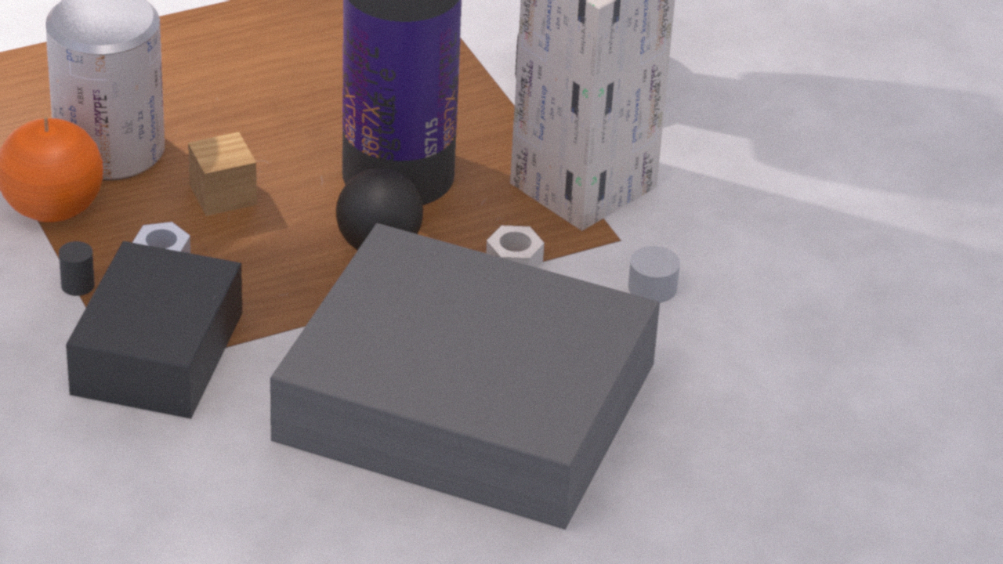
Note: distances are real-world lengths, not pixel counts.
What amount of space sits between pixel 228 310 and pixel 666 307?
282mm

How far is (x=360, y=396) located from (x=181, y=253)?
182 mm

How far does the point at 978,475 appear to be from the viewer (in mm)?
1720

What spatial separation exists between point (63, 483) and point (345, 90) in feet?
1.123

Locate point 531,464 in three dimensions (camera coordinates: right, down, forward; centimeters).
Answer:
(1.7, 10.6, 164.5)

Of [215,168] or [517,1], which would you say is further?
[517,1]

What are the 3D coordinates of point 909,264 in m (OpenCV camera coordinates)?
(0.268, -0.012, 1.873)

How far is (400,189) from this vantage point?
1825mm

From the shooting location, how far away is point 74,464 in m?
1.693

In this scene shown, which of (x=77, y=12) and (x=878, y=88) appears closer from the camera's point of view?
(x=77, y=12)

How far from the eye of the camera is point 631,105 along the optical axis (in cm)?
185.1

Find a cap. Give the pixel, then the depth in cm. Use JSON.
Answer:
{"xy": [76, 269], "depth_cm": 179.7}

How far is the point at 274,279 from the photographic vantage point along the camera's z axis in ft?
6.014

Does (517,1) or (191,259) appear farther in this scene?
(517,1)

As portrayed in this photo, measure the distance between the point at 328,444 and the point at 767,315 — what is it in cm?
31.1

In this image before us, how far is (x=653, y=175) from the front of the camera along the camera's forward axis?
191.3 cm

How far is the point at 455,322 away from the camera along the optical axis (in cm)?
172.7

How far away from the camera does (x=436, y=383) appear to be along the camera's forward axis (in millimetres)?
1684

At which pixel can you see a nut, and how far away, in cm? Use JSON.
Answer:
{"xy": [516, 245], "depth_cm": 186.1}
